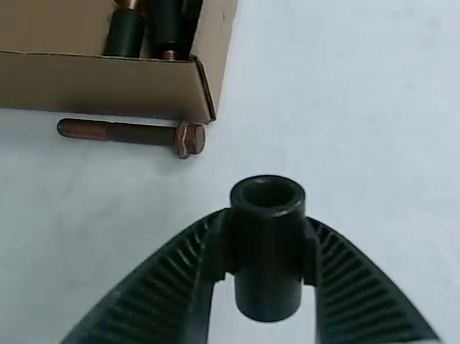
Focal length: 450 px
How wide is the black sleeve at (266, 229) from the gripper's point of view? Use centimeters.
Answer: roughly 2.4 centimeters
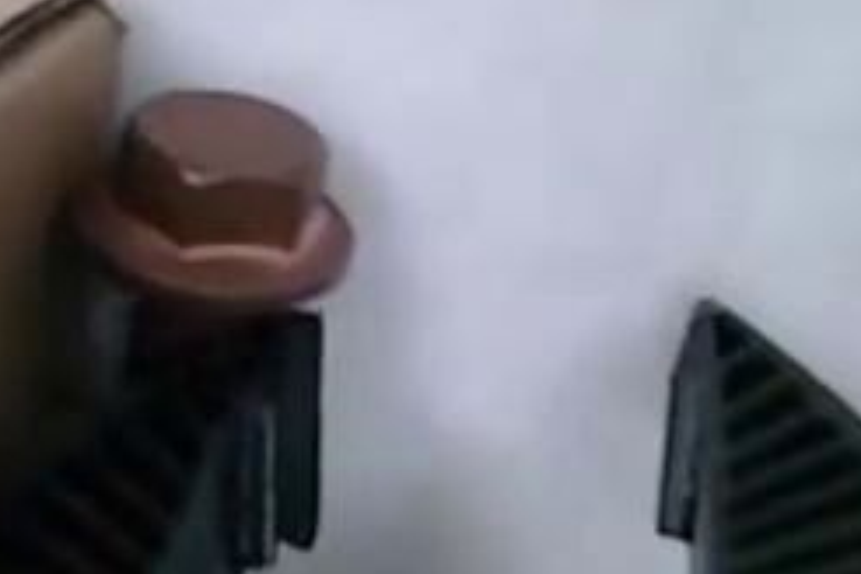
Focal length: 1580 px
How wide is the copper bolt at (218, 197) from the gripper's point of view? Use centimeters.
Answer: roughly 2.0 centimeters
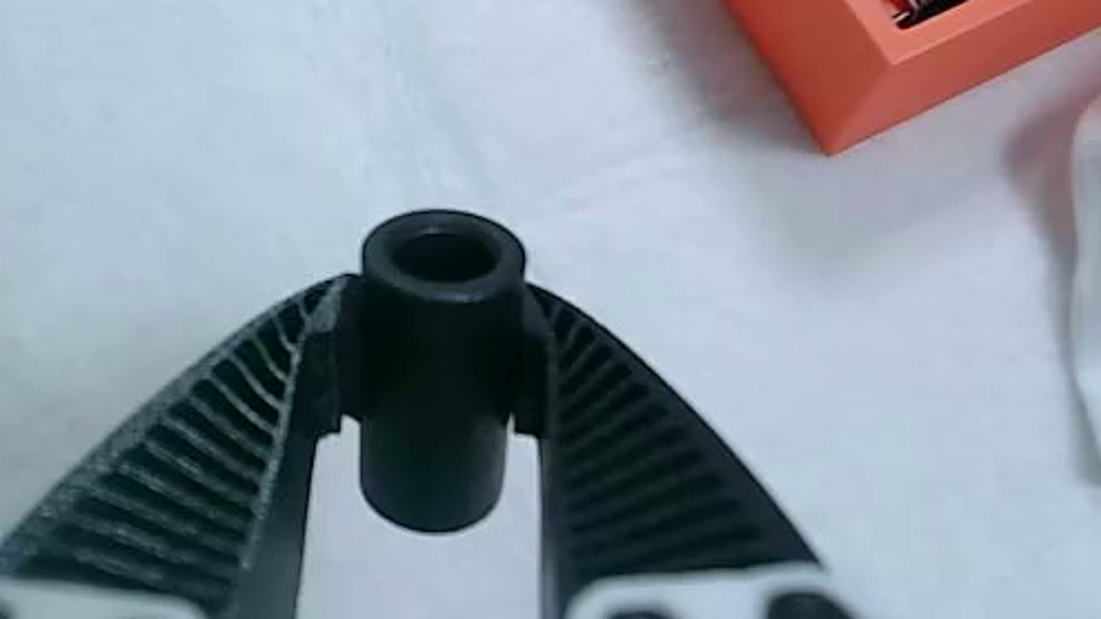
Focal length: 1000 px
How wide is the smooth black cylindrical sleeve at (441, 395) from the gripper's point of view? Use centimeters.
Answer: roughly 2.0 centimeters
